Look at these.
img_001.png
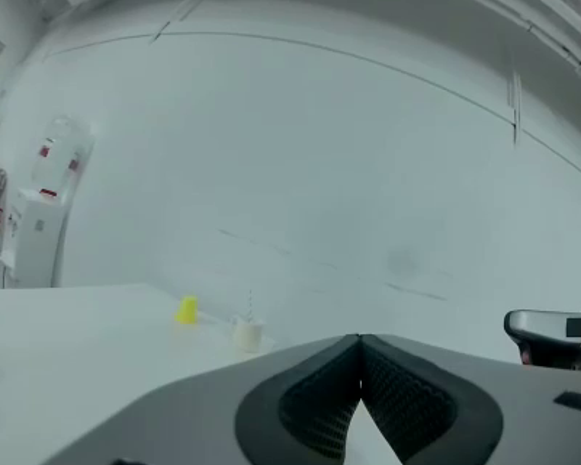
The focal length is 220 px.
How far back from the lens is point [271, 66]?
1.042 m
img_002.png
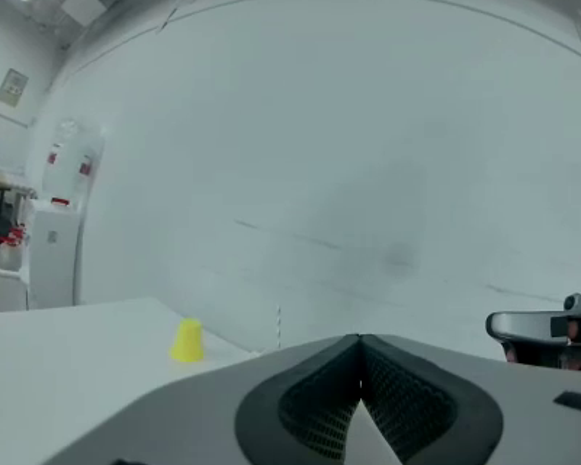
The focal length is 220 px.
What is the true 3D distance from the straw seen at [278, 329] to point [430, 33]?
1.116 m
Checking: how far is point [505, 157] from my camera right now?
0.401 m
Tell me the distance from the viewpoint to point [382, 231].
0.522 m
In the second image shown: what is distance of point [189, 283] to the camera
0.741 m
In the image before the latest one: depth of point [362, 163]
0.885 m
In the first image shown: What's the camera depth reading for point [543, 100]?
0.721 m
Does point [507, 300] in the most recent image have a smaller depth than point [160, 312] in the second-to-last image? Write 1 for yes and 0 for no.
1
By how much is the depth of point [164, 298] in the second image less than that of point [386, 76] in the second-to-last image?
0.142 m
